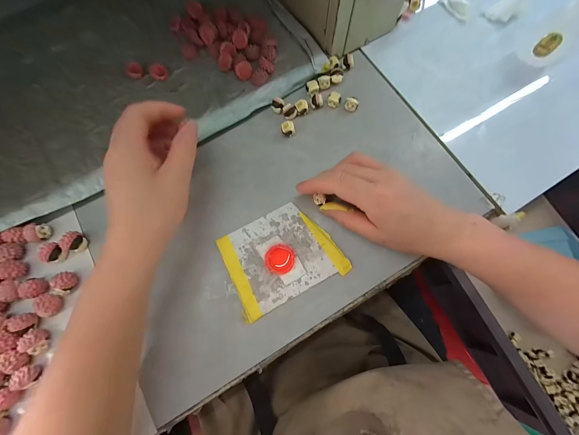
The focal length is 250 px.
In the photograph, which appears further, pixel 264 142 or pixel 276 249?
pixel 264 142

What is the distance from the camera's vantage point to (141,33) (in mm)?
328

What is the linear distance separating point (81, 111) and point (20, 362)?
10.64 inches

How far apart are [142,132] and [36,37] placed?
0.292 meters

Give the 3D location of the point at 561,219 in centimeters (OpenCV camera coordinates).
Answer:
(63.6, 0.6, 57.5)

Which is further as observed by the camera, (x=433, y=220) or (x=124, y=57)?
(x=124, y=57)

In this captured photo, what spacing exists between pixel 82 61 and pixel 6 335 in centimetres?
32.3

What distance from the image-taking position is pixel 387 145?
289 mm

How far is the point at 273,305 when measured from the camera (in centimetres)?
24.4

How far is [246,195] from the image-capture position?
0.905ft

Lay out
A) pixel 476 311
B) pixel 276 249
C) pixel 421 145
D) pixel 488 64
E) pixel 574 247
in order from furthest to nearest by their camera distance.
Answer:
pixel 574 247, pixel 476 311, pixel 488 64, pixel 421 145, pixel 276 249

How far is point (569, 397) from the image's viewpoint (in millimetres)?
470

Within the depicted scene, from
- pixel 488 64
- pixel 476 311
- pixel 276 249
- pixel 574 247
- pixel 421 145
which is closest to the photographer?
pixel 276 249

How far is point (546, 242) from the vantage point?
0.585 metres

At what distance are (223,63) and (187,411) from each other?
1.228ft

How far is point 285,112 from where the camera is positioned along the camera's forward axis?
294mm

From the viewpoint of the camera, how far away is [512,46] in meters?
0.325

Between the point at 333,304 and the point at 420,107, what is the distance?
0.278 m

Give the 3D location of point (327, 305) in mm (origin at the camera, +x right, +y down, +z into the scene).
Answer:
(38, 88, 245)

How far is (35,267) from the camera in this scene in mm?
259

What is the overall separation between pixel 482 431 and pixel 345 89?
1.121 feet

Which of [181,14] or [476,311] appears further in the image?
[476,311]

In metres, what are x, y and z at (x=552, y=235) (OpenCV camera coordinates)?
(0.614, 0.043, 0.574)
